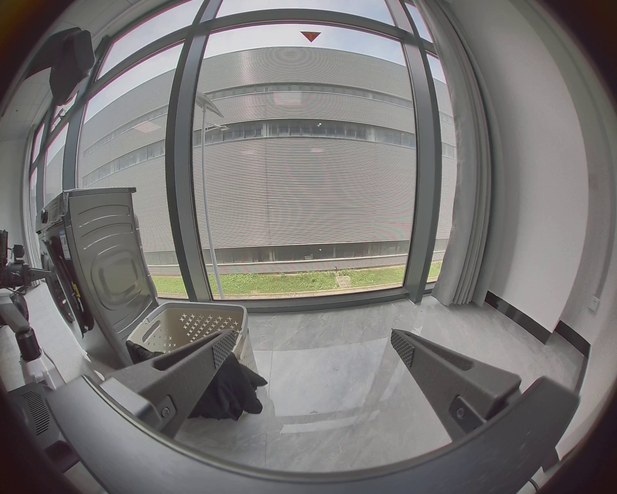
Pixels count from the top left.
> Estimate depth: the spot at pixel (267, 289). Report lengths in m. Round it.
1.07 m.
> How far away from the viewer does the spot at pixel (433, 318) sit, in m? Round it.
0.86 m.
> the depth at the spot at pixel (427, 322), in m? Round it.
0.84 m.
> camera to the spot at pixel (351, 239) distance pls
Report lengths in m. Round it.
1.03 m.
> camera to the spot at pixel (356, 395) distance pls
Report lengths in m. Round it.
0.50 m.
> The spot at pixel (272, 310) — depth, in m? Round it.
1.02 m.
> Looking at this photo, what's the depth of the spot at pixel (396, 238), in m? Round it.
1.06 m.
